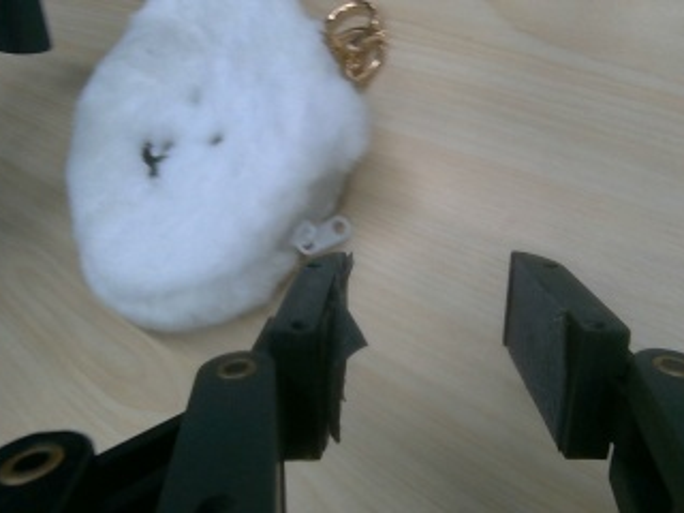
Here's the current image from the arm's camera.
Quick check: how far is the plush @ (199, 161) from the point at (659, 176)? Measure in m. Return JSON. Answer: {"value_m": 0.153}
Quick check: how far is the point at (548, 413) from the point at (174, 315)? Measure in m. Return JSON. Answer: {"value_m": 0.131}
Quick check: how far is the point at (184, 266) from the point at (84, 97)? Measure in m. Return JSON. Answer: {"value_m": 0.107}
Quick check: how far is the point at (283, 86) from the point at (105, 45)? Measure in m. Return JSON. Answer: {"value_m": 0.162}
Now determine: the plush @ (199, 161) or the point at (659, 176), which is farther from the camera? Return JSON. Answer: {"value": "plush @ (199, 161)"}
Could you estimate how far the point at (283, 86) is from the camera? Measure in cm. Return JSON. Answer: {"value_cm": 15.9}
